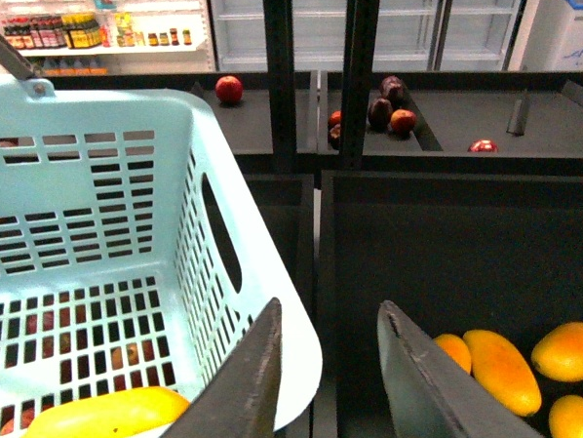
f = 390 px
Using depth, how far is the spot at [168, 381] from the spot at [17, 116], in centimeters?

About 25.0 cm.

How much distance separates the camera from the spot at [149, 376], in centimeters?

Approximately 34.4 cm.

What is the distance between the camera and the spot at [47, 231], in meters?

Close to 0.368 m.

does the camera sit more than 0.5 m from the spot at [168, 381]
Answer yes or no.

No

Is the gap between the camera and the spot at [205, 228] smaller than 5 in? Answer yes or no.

No

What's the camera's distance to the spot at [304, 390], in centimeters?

Its depth is about 17.5 cm.

